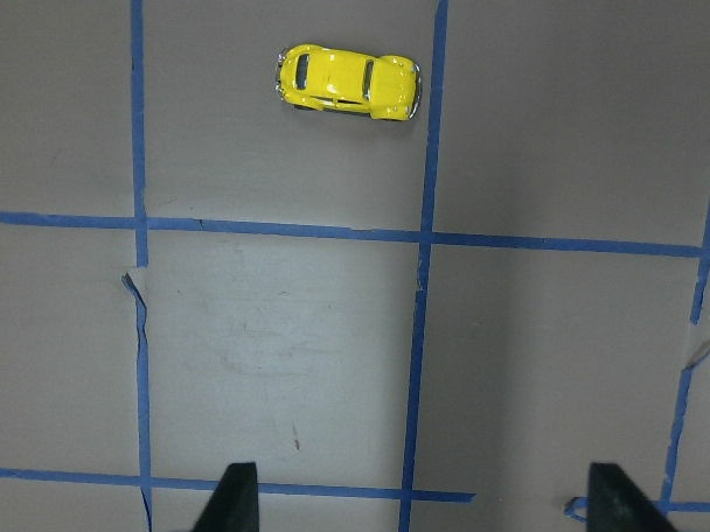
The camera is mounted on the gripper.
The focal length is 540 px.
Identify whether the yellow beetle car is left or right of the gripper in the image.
Left.
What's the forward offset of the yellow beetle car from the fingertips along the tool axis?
26.7 cm.
